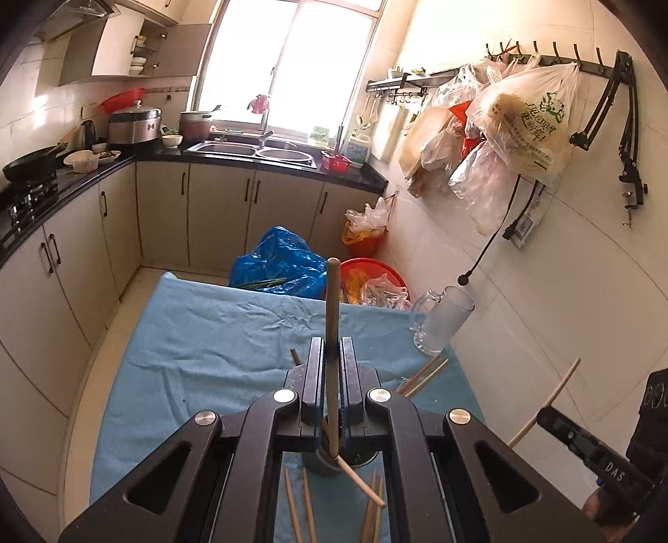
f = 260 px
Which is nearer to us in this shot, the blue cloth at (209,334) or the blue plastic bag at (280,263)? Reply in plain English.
The nearer one is the blue cloth.
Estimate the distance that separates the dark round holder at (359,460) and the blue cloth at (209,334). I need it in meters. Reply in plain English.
My estimate is 0.333 m.
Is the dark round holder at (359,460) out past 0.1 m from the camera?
yes
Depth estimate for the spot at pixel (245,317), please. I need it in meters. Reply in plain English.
I'd say 0.487 m.
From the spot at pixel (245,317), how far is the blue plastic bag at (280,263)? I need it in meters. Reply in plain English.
I'd say 0.412 m.
